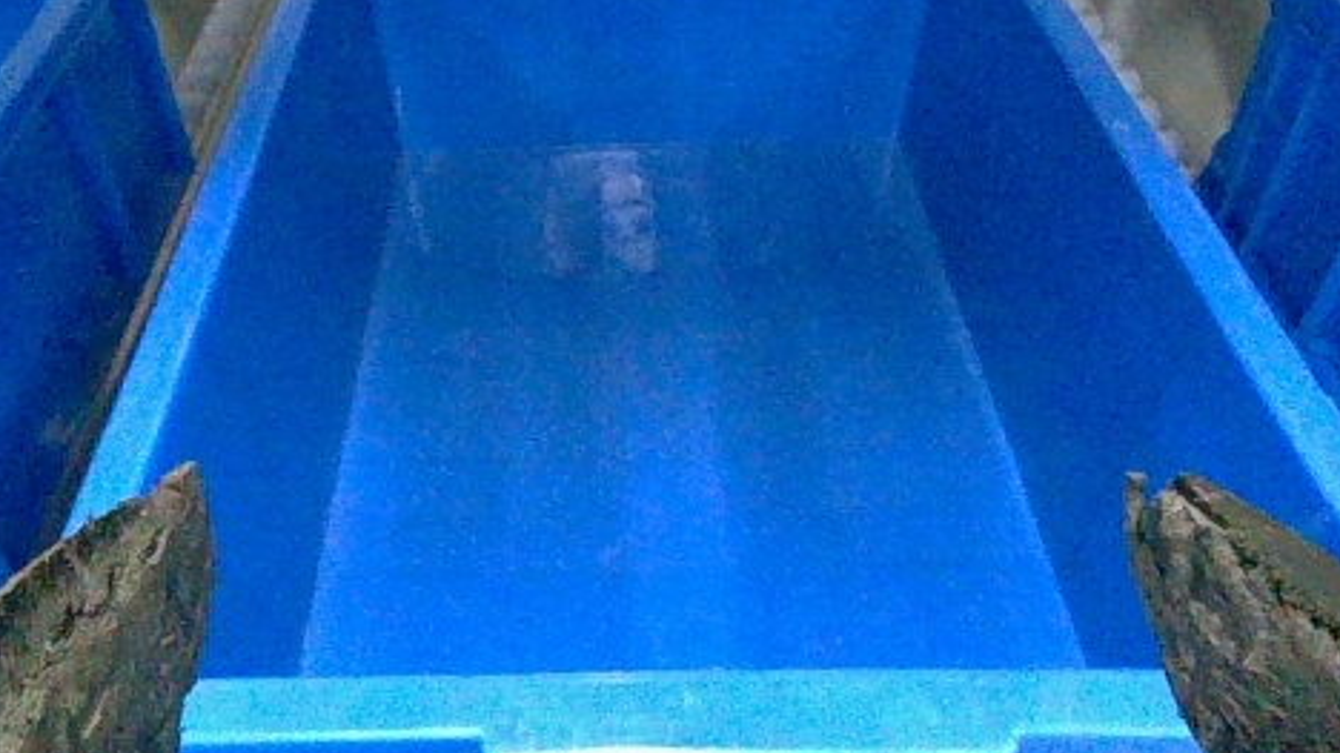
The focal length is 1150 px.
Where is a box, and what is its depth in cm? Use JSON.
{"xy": [628, 720], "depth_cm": 25.5}
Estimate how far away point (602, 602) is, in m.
0.480
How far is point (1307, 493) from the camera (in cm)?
29.7
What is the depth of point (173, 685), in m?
0.094
